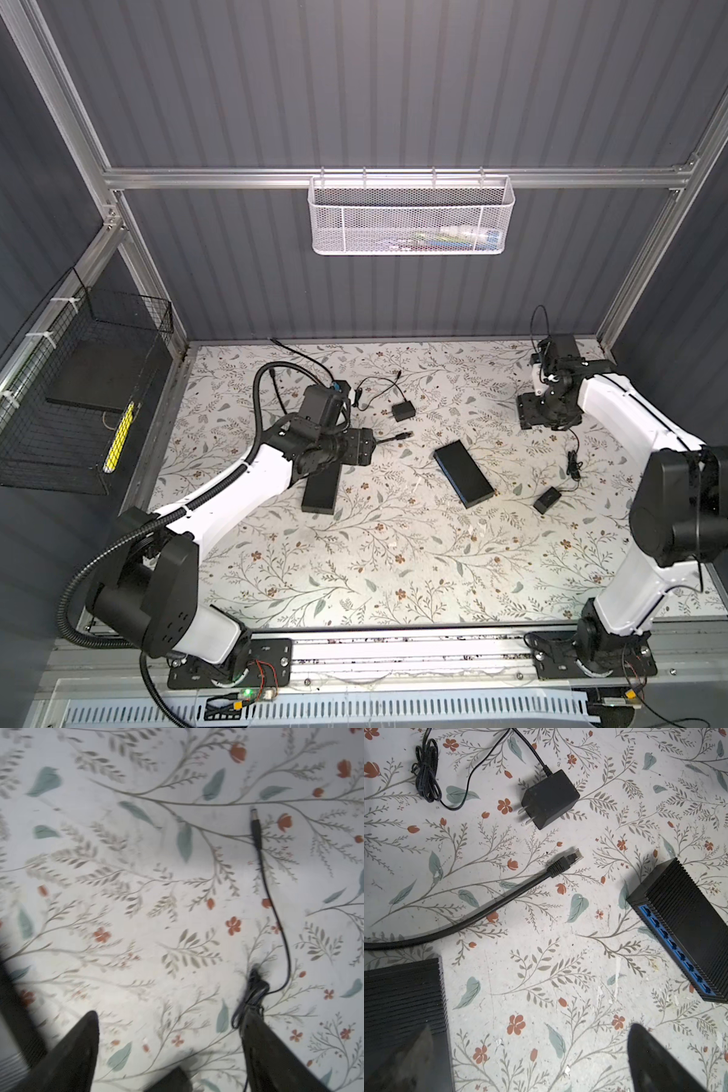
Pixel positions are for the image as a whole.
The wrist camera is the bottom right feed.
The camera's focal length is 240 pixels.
**Question:** How far left or right should I steer the arm to line up with the plug seen at <568, 859>? Report lengths in mm.
**Answer:** 45 to the right

**Question:** Distance the end effector must still advance to draw even with the plug seen at <568, 859>? Report lengths in mm. Leave out the unit.
**Answer:** 183

**Question:** wrist cam: the plug seen at <568, 859> above or below the jaws' center line, how far
Report lengths in mm.
**Answer:** 11 up

